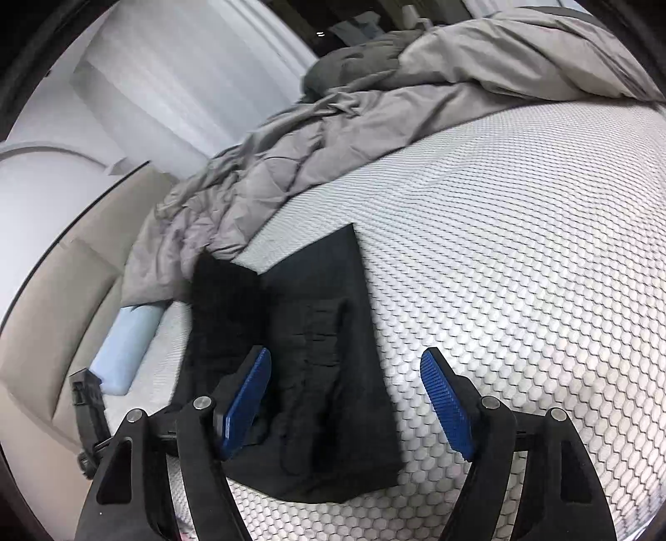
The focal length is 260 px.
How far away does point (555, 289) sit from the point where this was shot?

approximately 13.3 cm

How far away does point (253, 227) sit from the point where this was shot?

approximately 67.8 cm

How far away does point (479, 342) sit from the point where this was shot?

approximately 15.3 cm

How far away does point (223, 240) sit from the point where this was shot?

approximately 68.8 cm

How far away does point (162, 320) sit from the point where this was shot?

approximately 81.9 cm

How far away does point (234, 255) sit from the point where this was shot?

approximately 68.3 cm

